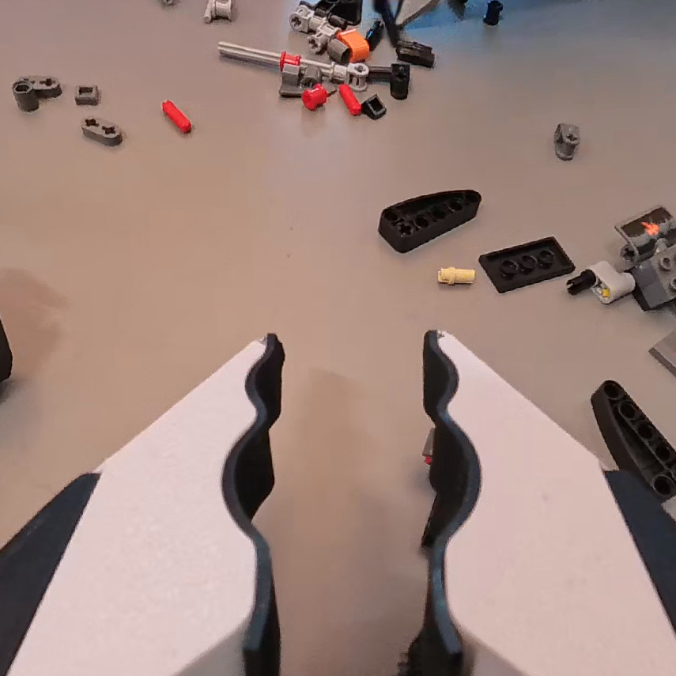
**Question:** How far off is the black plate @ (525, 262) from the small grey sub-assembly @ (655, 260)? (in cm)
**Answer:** 4.3 centimetres

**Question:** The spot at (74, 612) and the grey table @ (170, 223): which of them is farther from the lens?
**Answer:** That would be the grey table @ (170, 223).

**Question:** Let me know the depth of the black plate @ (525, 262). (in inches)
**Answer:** I'd say 9.2 inches.

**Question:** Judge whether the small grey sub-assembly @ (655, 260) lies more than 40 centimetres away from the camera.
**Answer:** no

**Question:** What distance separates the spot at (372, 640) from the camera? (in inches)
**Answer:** It's 6.1 inches away.

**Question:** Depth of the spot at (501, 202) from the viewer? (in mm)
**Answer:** It's about 252 millimetres away.

